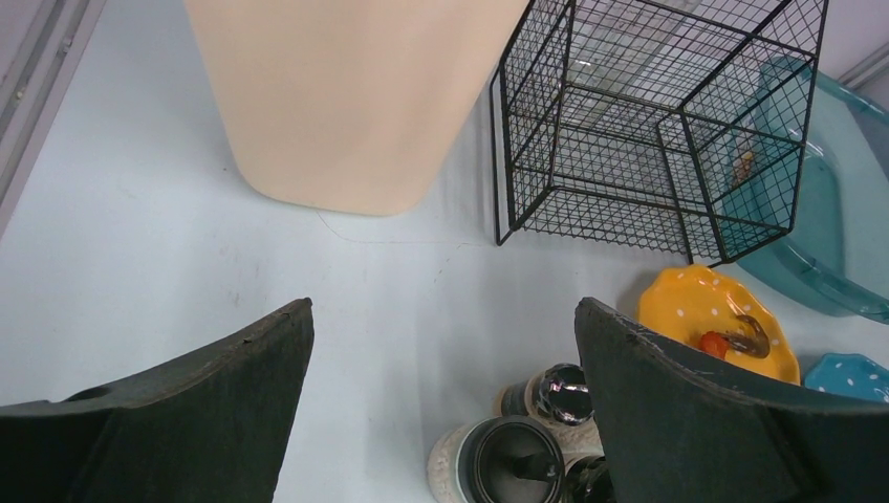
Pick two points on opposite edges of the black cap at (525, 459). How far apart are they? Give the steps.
True size ≈ 6.2 cm
Opposite edges: (459, 459), (562, 459)
Size in the image = 562 − 459 = 103 px
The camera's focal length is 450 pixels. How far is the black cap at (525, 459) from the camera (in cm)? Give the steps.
Distance from the camera = focal length × true size / size in the image = 450 × 6.2 / 103 = 27.1 cm
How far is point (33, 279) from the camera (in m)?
0.335
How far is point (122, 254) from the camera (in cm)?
35.9
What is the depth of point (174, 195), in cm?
39.1
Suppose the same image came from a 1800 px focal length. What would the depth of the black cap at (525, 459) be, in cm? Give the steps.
Distance from the camera = focal length × true size / size in the image = 1800 × 6.2 / 103 = 108.3 cm
